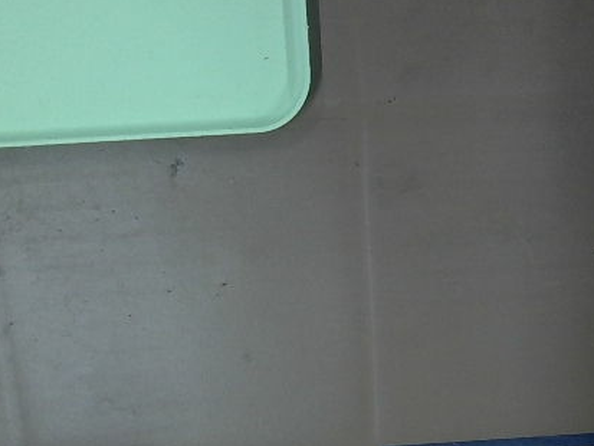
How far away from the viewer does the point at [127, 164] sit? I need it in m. 0.441m
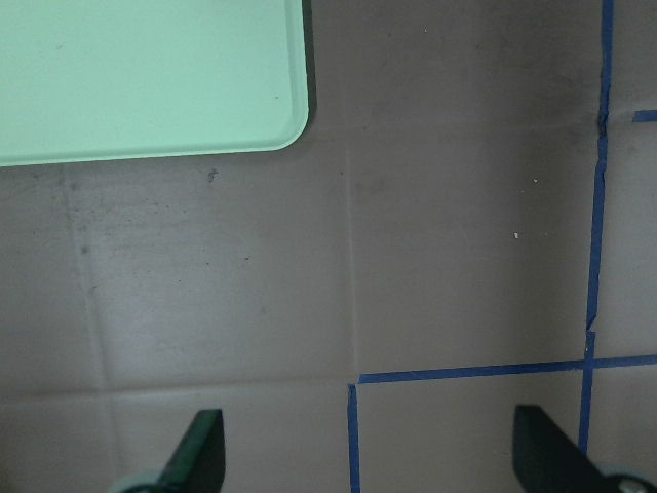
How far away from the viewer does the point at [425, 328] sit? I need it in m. 0.465m
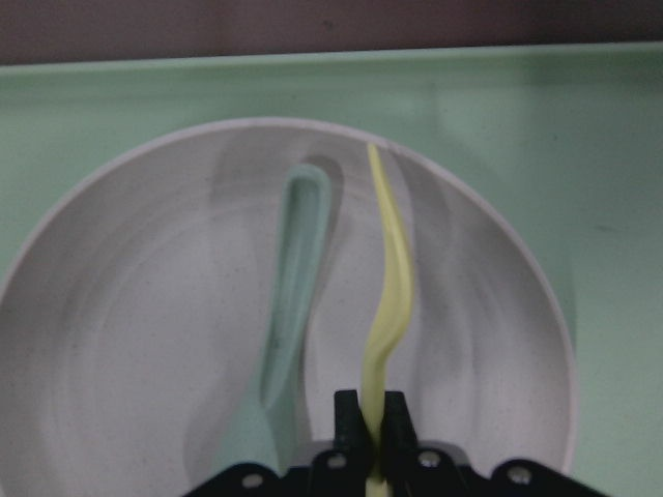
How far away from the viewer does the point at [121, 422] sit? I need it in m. 0.187m
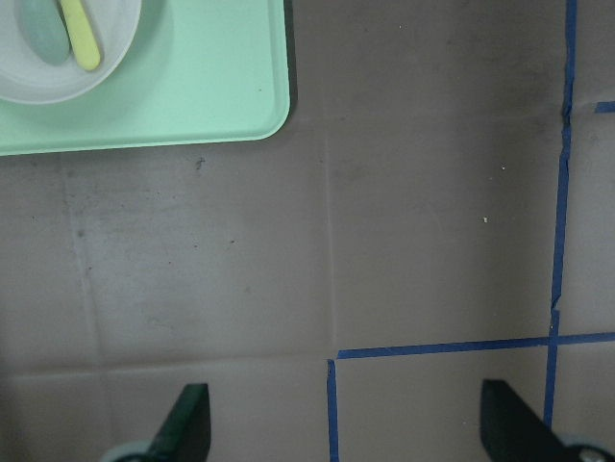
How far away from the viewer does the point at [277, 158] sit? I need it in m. 0.430m
